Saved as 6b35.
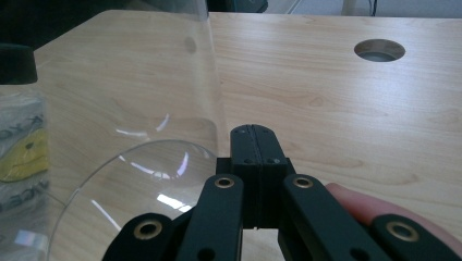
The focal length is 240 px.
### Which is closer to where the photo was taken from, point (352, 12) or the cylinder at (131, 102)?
The cylinder at (131, 102)

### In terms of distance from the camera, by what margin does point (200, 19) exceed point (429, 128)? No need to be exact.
22 centimetres

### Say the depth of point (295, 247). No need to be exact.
7 centimetres

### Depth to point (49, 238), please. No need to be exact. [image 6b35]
17 centimetres

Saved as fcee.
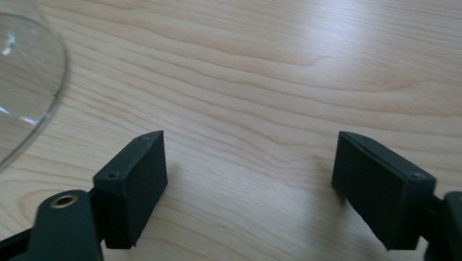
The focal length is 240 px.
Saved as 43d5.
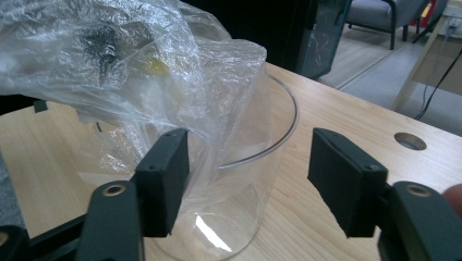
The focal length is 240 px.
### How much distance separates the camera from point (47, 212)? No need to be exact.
28 centimetres

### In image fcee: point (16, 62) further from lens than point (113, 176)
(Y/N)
Y

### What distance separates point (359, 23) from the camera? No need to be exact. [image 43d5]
289 centimetres

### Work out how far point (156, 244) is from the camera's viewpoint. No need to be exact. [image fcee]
9 centimetres

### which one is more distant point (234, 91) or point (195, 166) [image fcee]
Point (234, 91)

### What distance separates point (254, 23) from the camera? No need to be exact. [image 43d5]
145 centimetres

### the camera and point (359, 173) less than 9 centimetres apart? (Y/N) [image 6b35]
N

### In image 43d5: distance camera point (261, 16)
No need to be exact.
141 centimetres

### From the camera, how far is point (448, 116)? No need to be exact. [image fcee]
12 centimetres

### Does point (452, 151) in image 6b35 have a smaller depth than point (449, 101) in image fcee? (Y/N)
N

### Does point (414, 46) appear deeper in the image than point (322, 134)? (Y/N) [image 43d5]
Y

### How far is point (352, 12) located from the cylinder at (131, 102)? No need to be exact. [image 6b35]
164 centimetres

